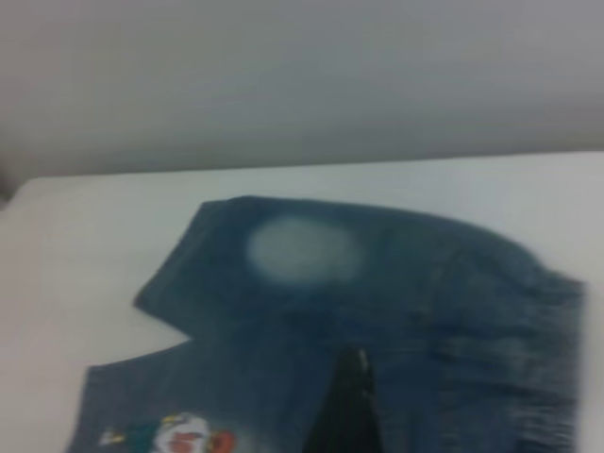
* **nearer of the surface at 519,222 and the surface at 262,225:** the surface at 519,222
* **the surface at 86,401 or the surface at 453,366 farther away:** the surface at 86,401
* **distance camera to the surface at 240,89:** 82.9 centimeters
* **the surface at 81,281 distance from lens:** 80.1 centimeters
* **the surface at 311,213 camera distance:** 76.0 centimeters
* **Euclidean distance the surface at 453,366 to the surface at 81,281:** 52.0 centimeters
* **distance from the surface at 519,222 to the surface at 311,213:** 25.7 centimeters
